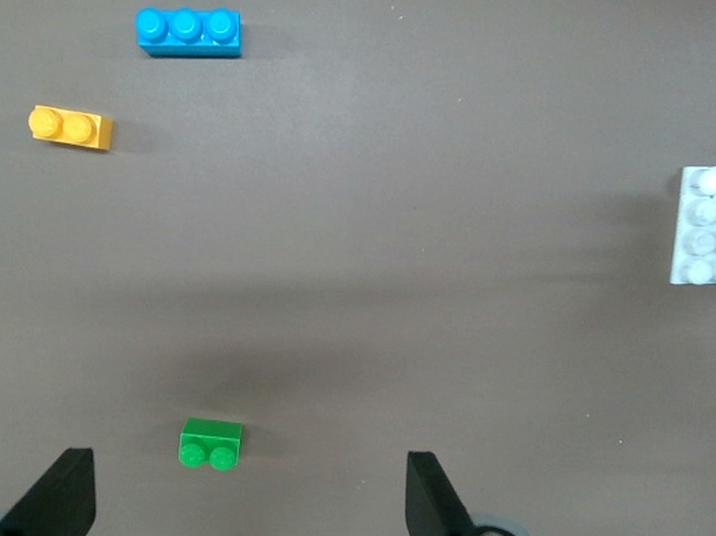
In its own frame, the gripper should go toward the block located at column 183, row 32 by 83 mm to the left and 240 mm up.
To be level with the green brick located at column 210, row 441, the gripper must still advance 382 mm.
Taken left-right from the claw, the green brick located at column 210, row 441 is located 71 mm to the left.
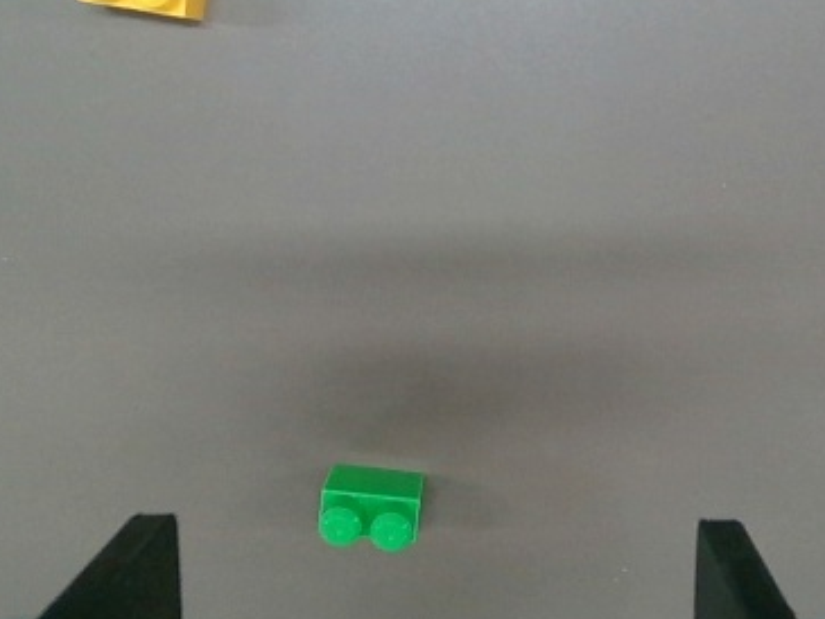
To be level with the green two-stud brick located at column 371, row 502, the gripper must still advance 382 mm.
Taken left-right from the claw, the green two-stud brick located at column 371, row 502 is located 71 mm to the left.
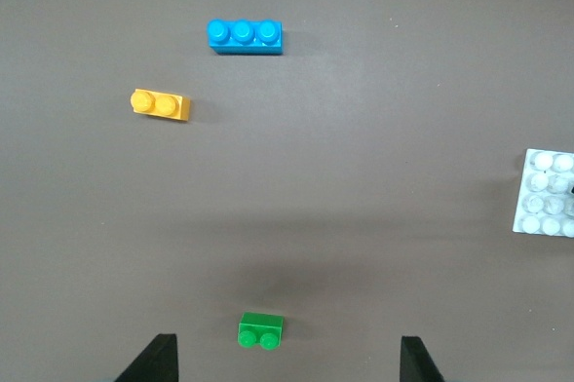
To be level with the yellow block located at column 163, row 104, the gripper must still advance 335 mm.
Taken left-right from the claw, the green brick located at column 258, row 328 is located 74 mm to the left.
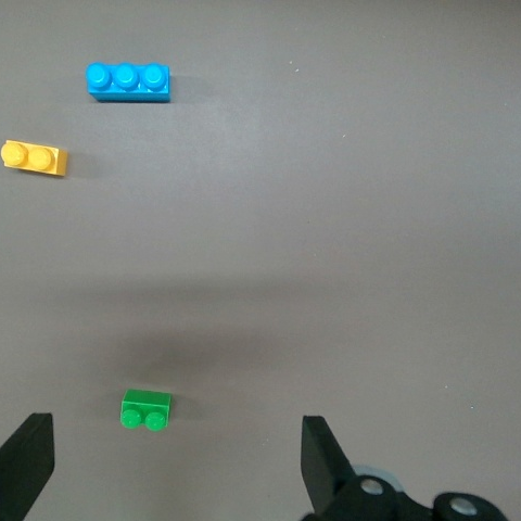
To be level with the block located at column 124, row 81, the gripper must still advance 328 mm.
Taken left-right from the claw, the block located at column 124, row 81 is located 83 mm to the left.
